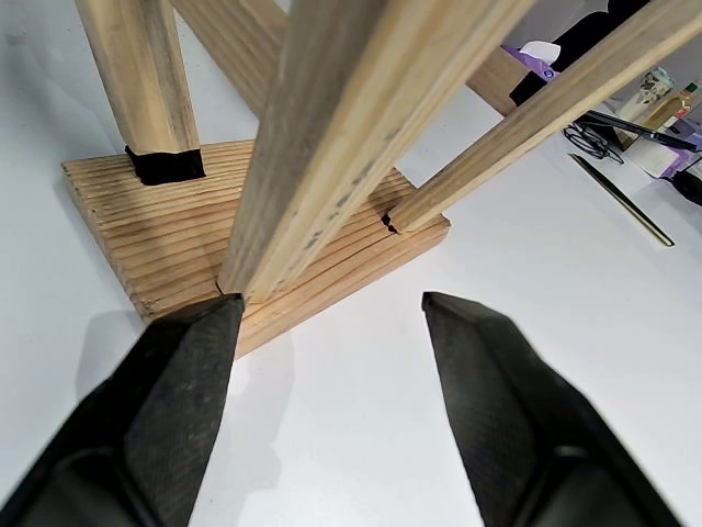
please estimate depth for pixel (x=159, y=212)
~171 mm
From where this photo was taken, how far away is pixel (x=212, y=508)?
~121 mm
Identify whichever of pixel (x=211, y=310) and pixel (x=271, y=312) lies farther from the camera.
pixel (x=271, y=312)
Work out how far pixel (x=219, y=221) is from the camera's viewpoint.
~180 mm
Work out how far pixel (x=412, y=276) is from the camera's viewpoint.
~231 mm
